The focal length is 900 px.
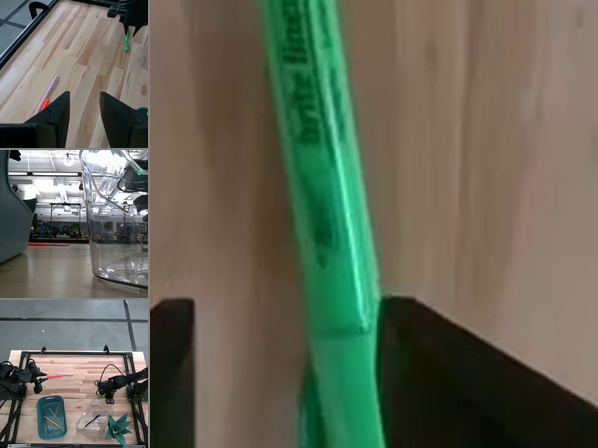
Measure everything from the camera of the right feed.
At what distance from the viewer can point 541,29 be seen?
12.4cm

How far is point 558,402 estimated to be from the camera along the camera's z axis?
0.082m

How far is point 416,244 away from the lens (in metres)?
0.133

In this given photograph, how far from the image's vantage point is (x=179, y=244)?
130 mm

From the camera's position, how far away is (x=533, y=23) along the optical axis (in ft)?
0.405

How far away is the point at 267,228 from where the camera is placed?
130 millimetres

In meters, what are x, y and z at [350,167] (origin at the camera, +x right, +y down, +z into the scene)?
(-0.003, -0.007, 0.119)

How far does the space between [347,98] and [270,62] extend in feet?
0.037

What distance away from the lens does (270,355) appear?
0.137 metres

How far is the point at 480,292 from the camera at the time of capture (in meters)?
0.136

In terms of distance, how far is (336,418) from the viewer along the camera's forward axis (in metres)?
0.126

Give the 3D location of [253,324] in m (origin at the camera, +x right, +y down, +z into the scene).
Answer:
(-0.018, 0.015, 0.135)

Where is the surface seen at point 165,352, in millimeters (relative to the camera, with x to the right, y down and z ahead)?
(-20, 13, 86)

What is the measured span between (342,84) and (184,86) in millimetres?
23
